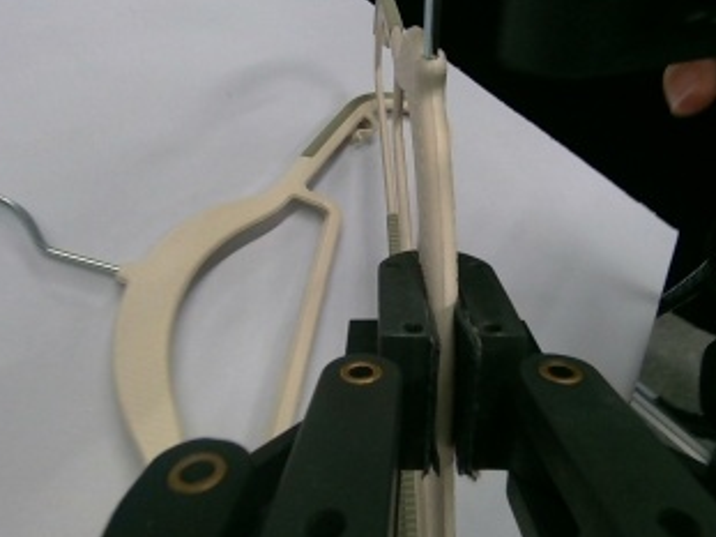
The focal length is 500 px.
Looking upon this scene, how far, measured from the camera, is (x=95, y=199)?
210mm

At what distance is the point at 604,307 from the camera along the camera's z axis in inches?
11.49

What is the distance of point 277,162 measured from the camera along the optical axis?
0.865 ft

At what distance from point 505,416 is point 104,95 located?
0.247m

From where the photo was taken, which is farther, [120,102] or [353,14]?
[353,14]

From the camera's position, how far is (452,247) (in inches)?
3.58

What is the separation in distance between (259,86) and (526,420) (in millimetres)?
274

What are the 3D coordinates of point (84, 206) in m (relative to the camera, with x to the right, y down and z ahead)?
(-0.111, -0.025, 0.206)

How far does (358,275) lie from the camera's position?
0.237 meters

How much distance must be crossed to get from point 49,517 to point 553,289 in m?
0.252

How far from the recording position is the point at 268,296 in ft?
0.696

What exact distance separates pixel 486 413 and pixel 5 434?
0.145 m

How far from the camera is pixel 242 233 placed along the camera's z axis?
22.6 centimetres

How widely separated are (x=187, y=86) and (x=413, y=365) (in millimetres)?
246

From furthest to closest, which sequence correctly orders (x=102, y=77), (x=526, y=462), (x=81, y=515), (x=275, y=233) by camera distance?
1. (x=102, y=77)
2. (x=275, y=233)
3. (x=81, y=515)
4. (x=526, y=462)

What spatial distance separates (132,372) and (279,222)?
9.7cm

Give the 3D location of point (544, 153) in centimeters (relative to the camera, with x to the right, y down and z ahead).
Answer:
(14.5, -9.0, 38.2)

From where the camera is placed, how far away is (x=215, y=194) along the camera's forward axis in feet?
0.772

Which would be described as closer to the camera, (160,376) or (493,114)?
(160,376)

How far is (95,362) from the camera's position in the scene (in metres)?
0.172

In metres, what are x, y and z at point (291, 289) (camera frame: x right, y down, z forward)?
(-0.029, 0.009, 0.219)

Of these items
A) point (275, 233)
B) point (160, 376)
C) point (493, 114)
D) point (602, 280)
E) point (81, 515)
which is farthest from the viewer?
point (493, 114)

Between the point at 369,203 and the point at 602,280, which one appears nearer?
the point at 369,203
